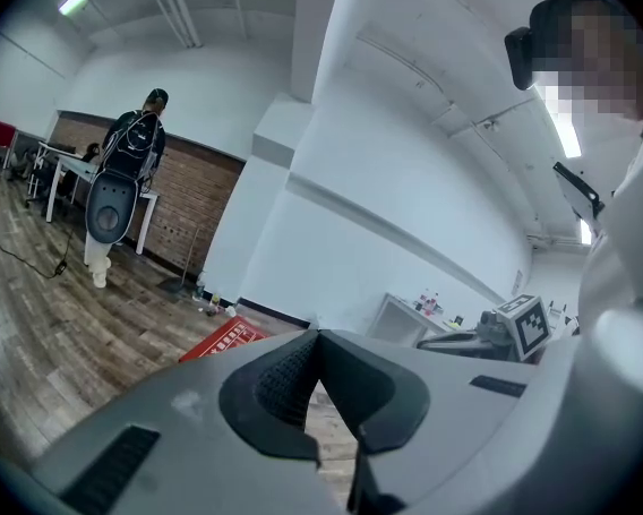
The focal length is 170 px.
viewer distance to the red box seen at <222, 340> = 0.50 m
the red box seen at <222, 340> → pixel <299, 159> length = 1.57 m
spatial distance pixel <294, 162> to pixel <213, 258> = 1.20 m
